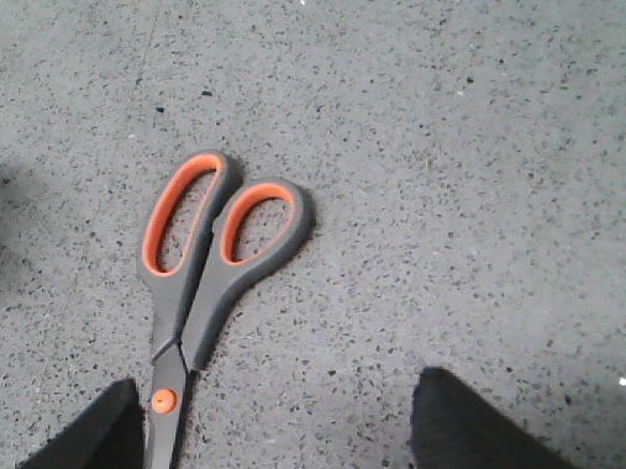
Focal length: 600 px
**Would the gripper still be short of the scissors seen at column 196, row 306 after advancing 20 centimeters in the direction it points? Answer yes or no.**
No

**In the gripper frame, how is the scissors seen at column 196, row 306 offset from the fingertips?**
Left: 35 millimeters / down: 41 millimeters / forward: 137 millimeters

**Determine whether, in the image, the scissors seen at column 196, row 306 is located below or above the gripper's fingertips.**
Above

